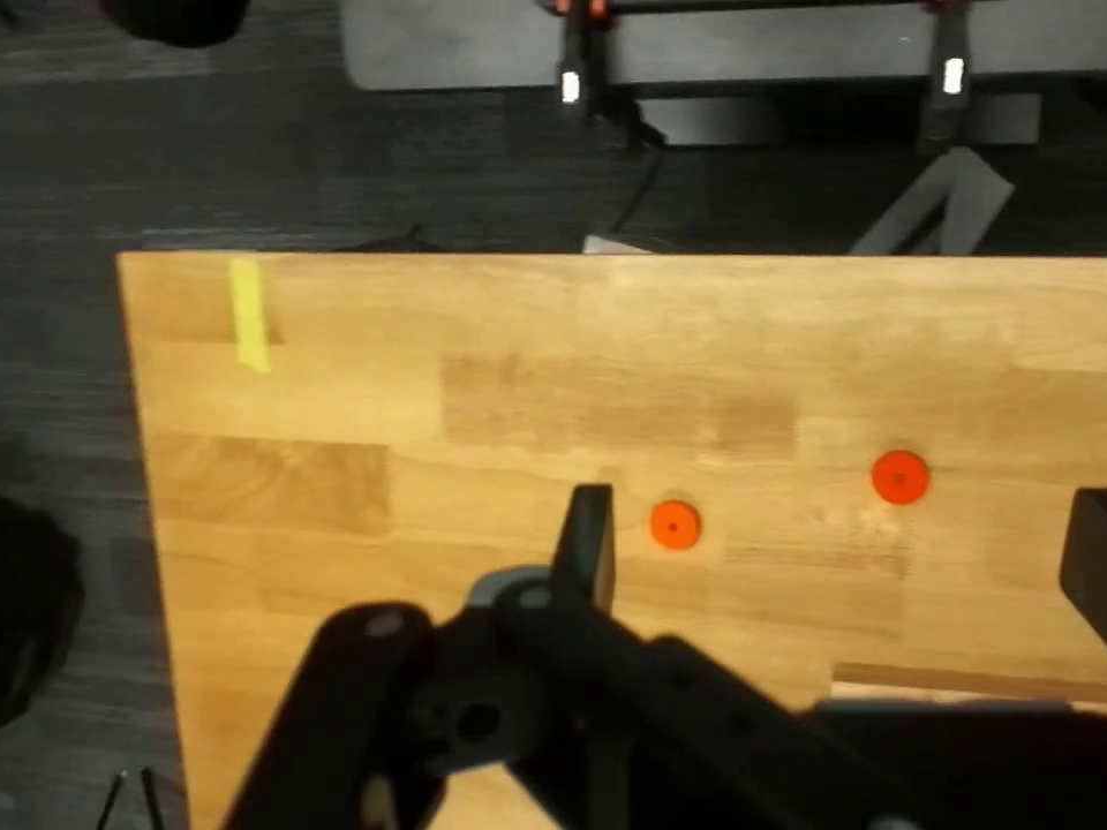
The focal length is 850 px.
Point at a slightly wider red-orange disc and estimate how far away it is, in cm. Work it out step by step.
Location: (900, 477)
Endpoints: (871, 477), (929, 477)
Size in the image = 929 - 871 = 58 px
Physical size ≈ 3.9 cm
Distance = focal length · physical size / size in the image = 850 · 3.9 / 58 = 57.2 cm
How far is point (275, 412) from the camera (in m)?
0.681
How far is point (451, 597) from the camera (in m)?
0.677
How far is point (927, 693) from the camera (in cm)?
59.5
